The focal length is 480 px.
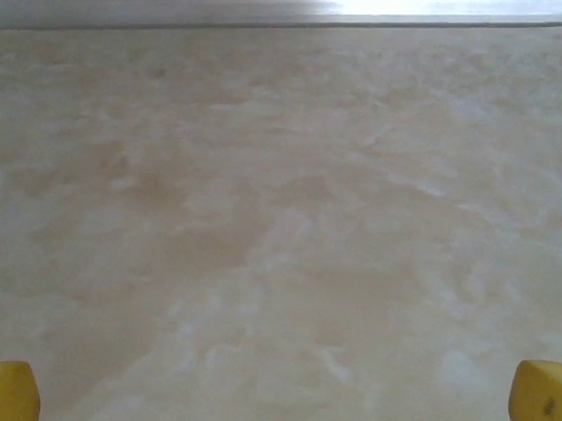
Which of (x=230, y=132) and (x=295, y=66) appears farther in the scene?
(x=295, y=66)

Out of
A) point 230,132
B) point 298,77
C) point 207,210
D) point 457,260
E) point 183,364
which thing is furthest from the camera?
point 298,77

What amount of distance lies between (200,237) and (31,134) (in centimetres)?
15.9

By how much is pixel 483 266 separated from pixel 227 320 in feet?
0.404

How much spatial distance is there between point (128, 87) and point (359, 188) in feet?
0.653

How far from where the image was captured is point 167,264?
23.5 centimetres

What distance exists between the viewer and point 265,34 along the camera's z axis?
42.0 cm

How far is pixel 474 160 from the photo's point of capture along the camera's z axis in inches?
11.32

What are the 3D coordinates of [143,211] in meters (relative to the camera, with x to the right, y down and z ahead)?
(-0.075, 0.001, 0.262)

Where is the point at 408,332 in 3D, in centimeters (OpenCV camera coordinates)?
(5.4, 5.2, 20.6)

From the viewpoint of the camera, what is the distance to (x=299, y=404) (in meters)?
0.184

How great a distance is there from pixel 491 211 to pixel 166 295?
0.567 ft

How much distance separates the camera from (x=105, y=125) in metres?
0.325

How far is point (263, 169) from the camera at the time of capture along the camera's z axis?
0.286m

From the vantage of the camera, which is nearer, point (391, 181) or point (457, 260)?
point (457, 260)

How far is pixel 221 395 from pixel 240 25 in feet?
1.158

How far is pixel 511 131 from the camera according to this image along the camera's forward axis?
30.8 cm

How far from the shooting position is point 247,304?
0.217 metres

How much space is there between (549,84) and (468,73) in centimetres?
5.6

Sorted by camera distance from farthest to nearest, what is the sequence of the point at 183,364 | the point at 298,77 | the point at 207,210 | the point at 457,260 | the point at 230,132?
1. the point at 298,77
2. the point at 230,132
3. the point at 207,210
4. the point at 457,260
5. the point at 183,364

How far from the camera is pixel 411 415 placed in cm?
18.0

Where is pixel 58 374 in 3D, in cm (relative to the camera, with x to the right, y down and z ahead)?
(-9.1, 6.7, 19.5)

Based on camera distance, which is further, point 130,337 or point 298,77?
point 298,77
